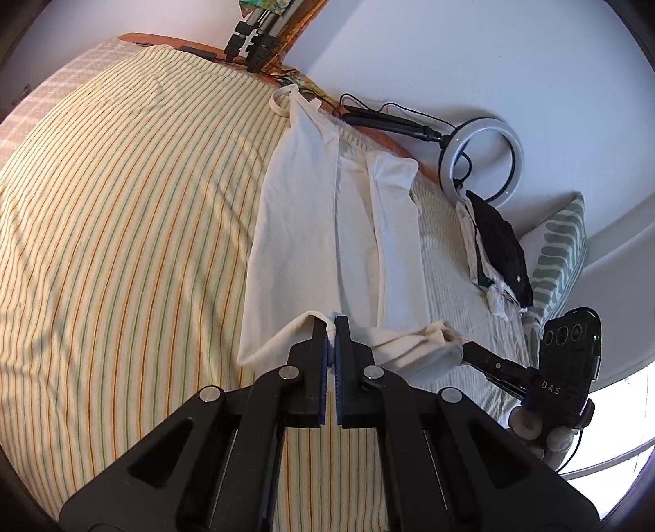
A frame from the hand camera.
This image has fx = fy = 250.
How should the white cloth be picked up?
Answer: Pinch a loose fold gently and lift slowly so it doesn't snag or tear.
If you measured straight from the long white garment at (310, 228) to the striped bedspread at (122, 228) with a ruler, what would you get in m?
Answer: 0.163 m.
The spot at pixel (144, 411) or the striped bedspread at (122, 228): which one is nearer the camera?
Answer: The spot at pixel (144, 411).
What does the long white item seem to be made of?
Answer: Soft fabric
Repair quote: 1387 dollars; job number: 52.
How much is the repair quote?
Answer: The repair quote is 1387 dollars.
Please report the distance between the lens and the spot at pixel (236, 203). In m, please.
Answer: 0.203 m.
How far off is the long white garment at (310, 228) from whoever took this picture in m?
Answer: 0.230 m.
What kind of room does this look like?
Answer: A bedroom
